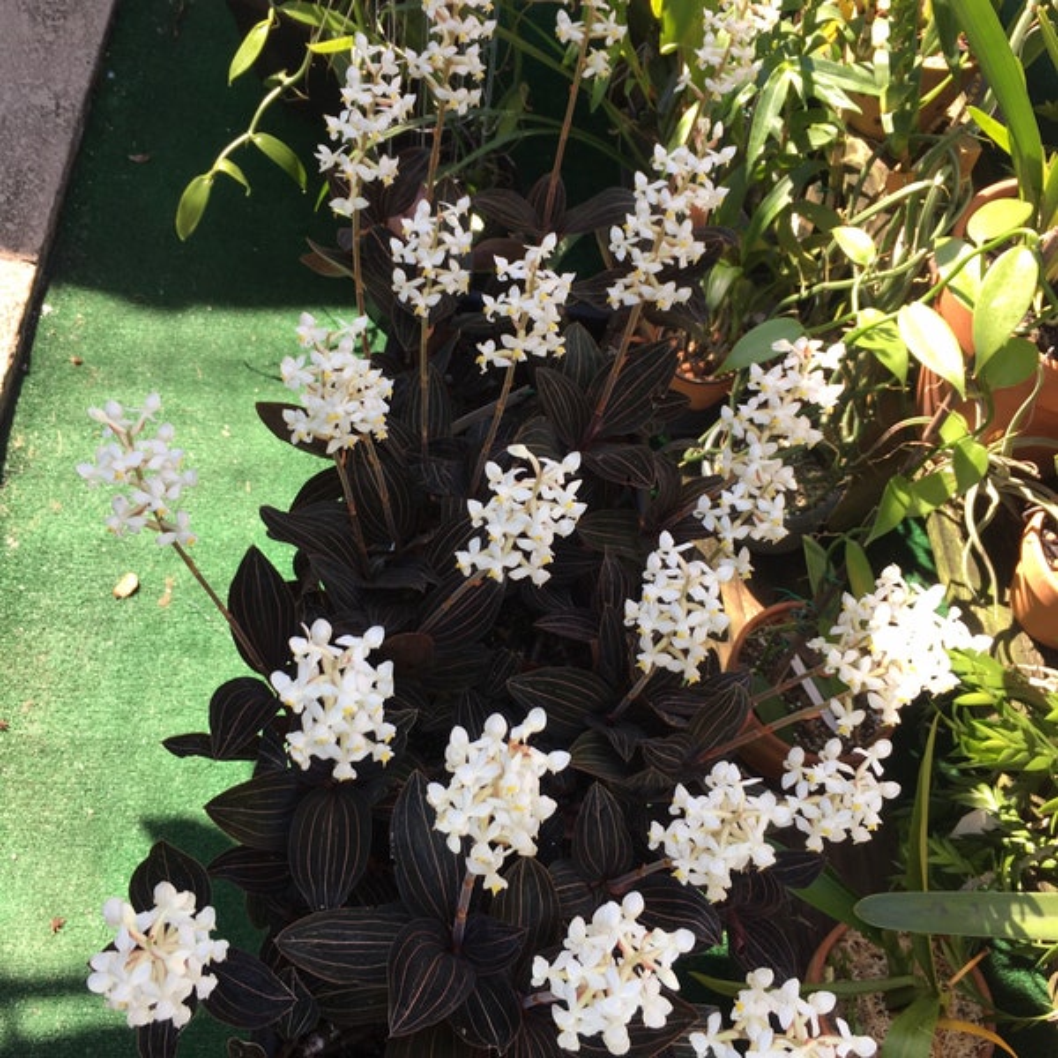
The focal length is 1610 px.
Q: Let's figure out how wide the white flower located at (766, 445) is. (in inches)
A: About 2.1 inches
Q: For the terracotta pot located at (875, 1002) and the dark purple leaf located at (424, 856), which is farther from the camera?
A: The terracotta pot
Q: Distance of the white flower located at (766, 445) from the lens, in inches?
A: About 34.0 inches
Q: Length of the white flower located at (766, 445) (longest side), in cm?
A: About 12.6 centimetres
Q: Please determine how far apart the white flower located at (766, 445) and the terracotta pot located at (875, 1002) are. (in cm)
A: About 39.6 centimetres
